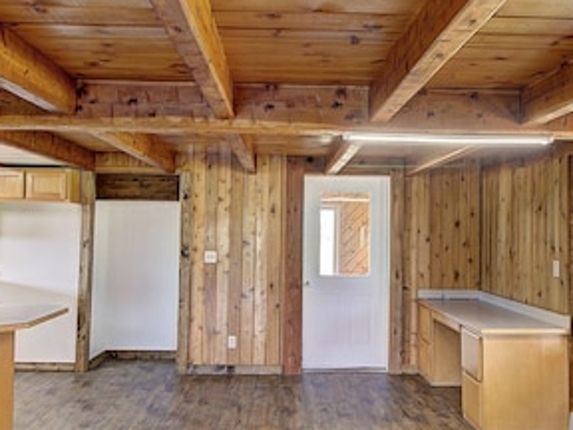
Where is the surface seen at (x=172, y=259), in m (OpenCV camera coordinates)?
(-1.29, 0.52, 6.25)

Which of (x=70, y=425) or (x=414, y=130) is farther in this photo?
(x=70, y=425)

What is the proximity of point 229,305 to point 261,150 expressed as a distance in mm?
1632

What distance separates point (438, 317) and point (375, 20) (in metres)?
3.64

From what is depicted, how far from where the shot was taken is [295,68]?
2.49 metres

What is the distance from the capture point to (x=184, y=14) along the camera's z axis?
1468 mm

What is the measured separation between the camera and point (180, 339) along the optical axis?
5.60 metres

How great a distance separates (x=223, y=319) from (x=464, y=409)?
2.51 meters

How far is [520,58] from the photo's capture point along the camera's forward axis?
2.35 m

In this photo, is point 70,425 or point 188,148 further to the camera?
point 188,148

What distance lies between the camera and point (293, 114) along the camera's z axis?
2.75 m

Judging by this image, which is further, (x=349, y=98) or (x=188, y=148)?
(x=188, y=148)

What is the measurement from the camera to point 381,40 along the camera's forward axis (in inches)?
83.1

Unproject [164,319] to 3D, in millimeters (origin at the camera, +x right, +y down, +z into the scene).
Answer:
(-1390, 1201, 6265)

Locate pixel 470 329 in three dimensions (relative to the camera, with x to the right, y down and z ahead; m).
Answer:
(1.40, 0.87, 4.06)

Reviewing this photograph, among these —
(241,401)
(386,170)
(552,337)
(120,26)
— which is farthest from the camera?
(386,170)

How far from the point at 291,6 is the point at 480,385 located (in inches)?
126

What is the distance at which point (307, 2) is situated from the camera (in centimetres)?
177

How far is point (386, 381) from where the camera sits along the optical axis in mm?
5313

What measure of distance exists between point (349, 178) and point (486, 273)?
171cm

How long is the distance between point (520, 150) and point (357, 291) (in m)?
2.16

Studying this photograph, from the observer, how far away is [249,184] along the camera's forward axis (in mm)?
5650

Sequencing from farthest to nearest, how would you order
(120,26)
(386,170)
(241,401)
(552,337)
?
1. (386,170)
2. (241,401)
3. (552,337)
4. (120,26)
